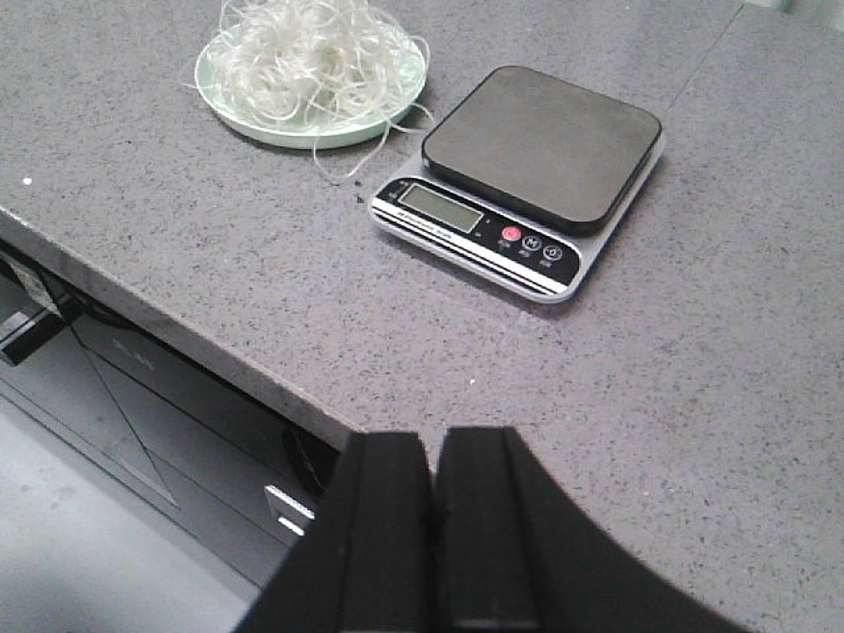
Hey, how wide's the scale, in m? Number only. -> 0.142
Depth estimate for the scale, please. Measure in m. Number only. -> 0.426
